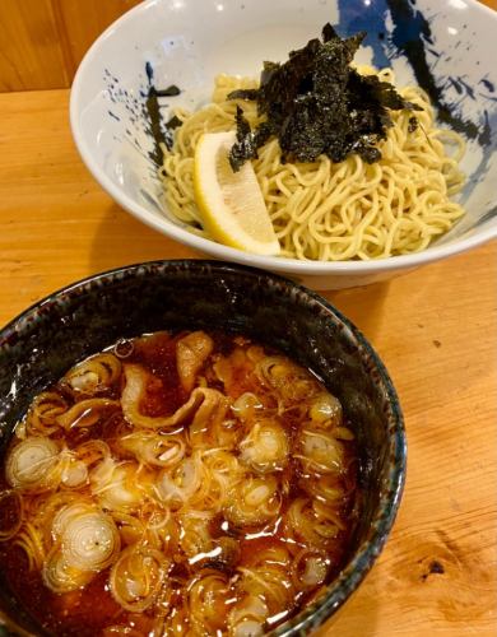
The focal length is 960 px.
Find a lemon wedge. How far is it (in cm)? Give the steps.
Location: (231, 198)
Edges: (201, 136), (258, 254)
Size in the image = sqrt((258 - 201)**2 + (254 - 136)**2) = 131 px
Physical size ~ 6.3 cm
Distance from the camera = focal length * physical size / size in the image = 960 * 6.3 / 131 = 46.2 cm
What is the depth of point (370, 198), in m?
0.490
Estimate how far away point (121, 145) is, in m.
0.484
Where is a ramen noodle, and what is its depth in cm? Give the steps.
Location: (335, 189)
Edges: (165, 163), (458, 191)
Size in the image = sqrt((458 - 165)**2 + (191 - 163)**2) = 294 px
Physical size ~ 15.0 cm
Distance from the camera = focal length * physical size / size in the image = 960 * 15.0 / 294 = 49.0 cm
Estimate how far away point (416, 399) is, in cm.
44.2
